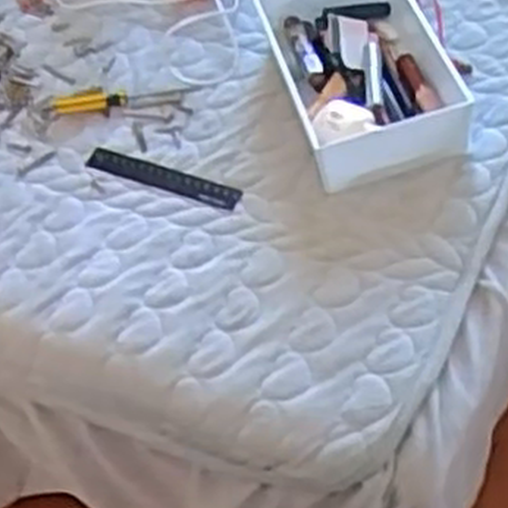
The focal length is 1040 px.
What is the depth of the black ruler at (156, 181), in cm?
95.3
